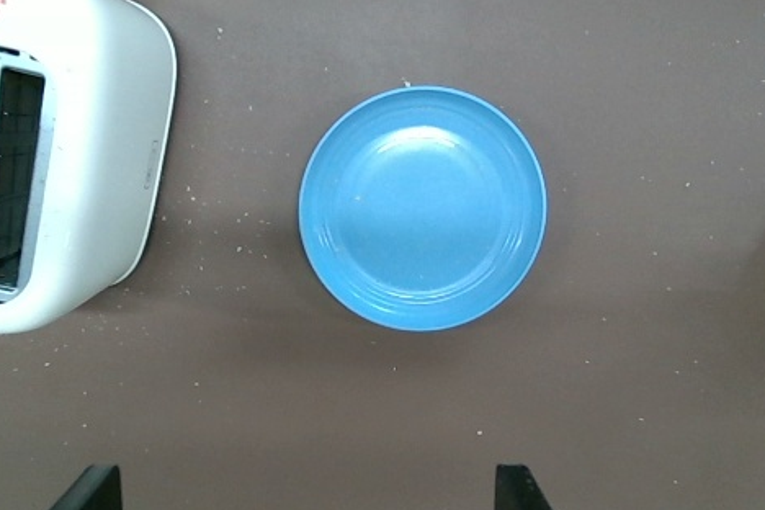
Relative to the jaws and in their own frame, the toaster at (71, 64) is 5.7 inches to the left, 5.6 inches up and 7.9 inches forward.
Relative to the jaws and in their own frame, the blue plate at (422, 208) is 2.7 inches to the right, 2.2 inches up and 14.5 inches forward.
